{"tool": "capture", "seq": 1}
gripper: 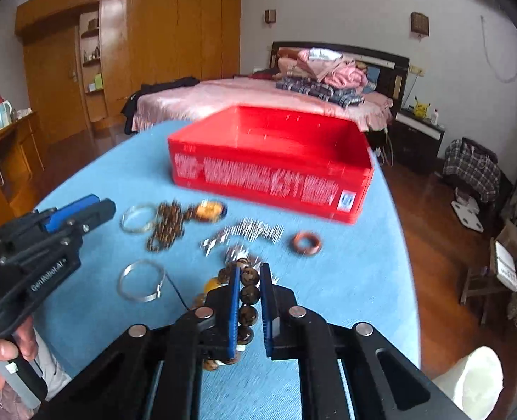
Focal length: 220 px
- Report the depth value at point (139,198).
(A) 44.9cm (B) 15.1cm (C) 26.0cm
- C
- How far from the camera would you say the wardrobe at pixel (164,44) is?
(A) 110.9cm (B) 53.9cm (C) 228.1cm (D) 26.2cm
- C
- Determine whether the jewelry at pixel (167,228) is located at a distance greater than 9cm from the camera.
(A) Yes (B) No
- A
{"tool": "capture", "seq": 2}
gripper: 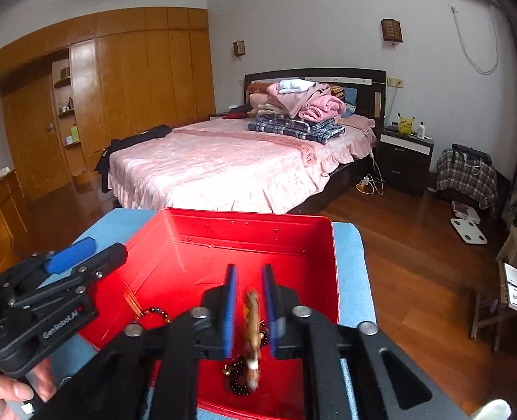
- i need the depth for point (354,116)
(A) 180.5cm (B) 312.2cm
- A
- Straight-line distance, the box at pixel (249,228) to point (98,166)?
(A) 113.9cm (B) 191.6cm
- B
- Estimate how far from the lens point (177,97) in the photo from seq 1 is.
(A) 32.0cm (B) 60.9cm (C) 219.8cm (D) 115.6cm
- D
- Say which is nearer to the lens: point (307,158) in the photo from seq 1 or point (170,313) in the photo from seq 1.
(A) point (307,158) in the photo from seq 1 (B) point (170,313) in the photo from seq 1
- B
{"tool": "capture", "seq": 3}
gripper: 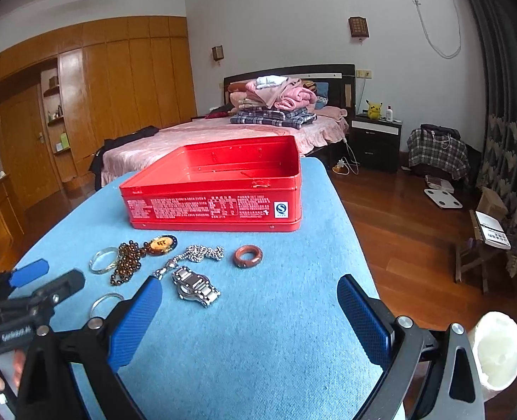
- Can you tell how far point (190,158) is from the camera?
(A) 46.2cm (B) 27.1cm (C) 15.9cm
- A
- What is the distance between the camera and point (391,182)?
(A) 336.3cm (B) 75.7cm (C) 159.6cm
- C
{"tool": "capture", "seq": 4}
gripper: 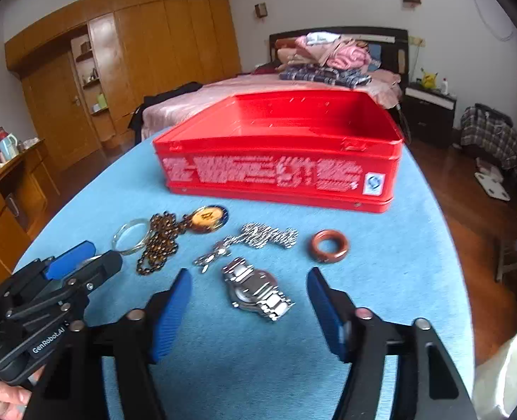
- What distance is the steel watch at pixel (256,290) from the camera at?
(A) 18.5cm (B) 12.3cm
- B
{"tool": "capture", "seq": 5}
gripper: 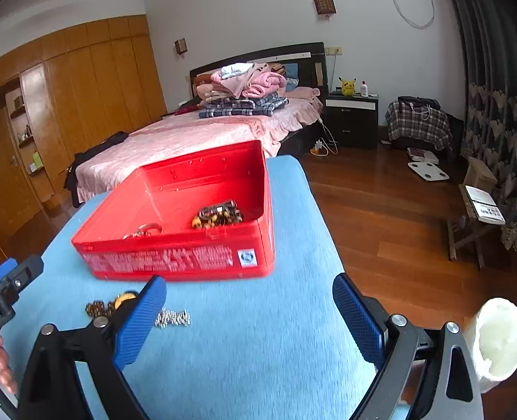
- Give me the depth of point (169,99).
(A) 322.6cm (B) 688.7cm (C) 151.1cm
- A
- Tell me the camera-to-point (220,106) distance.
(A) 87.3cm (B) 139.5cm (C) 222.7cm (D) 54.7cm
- B
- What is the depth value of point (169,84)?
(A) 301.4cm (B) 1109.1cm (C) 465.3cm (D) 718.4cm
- A
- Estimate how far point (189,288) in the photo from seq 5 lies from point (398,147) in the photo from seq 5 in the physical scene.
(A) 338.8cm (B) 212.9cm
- B
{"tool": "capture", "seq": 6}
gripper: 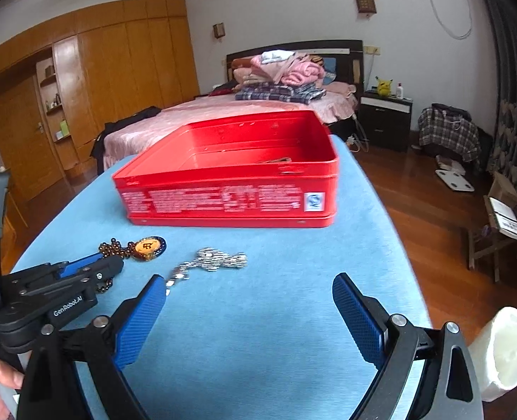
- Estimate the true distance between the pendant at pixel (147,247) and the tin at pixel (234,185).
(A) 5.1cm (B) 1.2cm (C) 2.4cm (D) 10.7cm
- D
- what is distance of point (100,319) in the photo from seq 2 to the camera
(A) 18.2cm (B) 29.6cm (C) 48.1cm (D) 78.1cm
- A
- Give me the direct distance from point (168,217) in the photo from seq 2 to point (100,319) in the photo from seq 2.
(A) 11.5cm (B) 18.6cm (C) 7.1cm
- B
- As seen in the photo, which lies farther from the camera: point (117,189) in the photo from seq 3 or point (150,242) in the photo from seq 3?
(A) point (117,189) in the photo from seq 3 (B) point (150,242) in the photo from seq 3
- A
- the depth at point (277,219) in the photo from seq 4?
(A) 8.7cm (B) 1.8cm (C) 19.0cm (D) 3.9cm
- C
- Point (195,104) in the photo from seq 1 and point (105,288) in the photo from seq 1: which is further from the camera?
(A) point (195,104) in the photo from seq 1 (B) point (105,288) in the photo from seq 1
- A
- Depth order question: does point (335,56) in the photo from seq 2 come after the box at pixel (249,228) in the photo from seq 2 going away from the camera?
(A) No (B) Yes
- B
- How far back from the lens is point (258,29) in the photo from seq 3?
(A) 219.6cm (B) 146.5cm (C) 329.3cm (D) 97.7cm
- A
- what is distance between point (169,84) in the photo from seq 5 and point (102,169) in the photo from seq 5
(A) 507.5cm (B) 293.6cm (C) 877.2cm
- B
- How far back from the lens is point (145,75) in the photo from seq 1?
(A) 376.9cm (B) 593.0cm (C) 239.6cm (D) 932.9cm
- C
